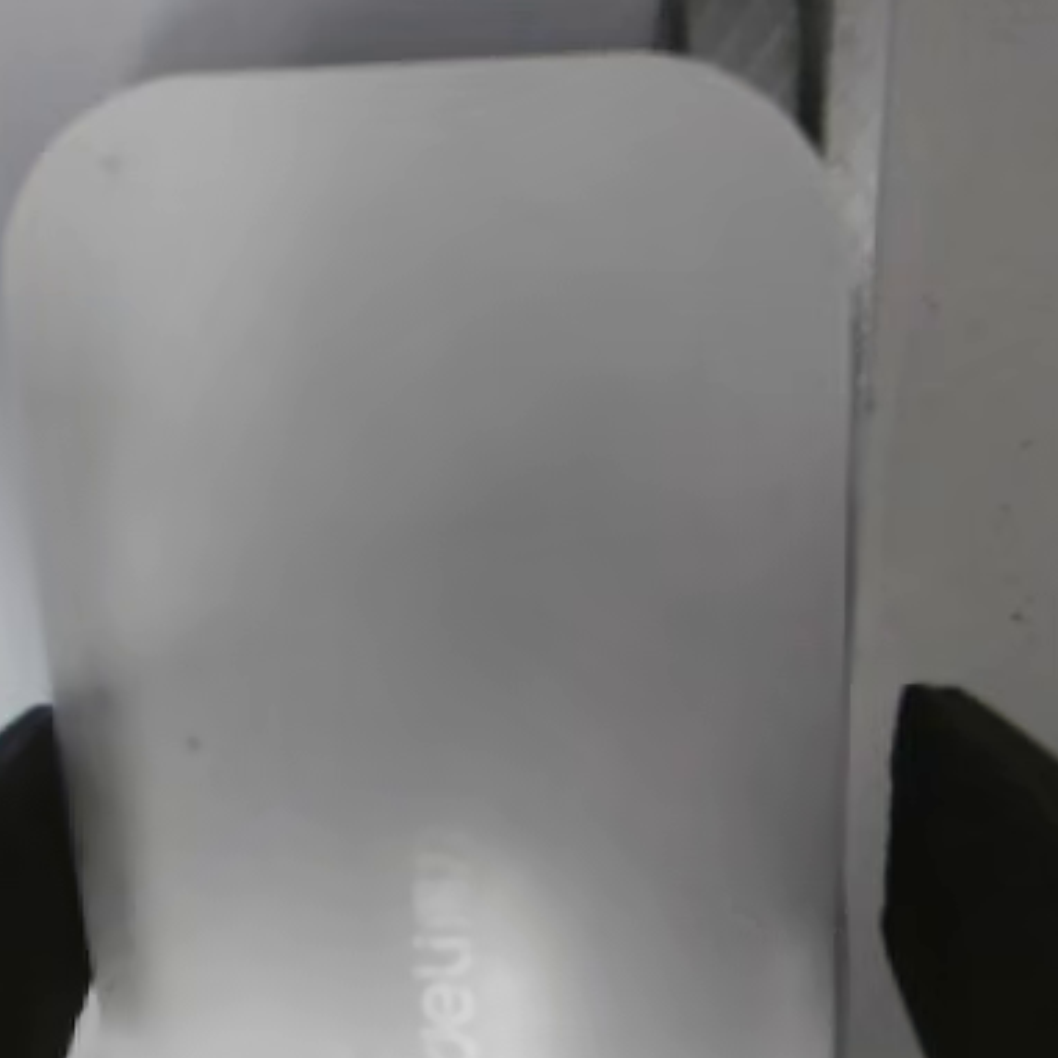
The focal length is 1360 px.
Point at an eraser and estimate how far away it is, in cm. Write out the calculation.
Position in the image: (444, 638)
Edge pixels: (51, 634), (843, 634)
Span in the image = 843 - 51 = 792 px
Actual span: about 6.3 cm
Depth = focal length * actual span / span in the image = 1360 * 6.3 / 792 = 10.8 cm
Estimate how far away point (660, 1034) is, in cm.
11.4
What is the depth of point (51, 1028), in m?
0.108
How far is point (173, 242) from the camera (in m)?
0.102
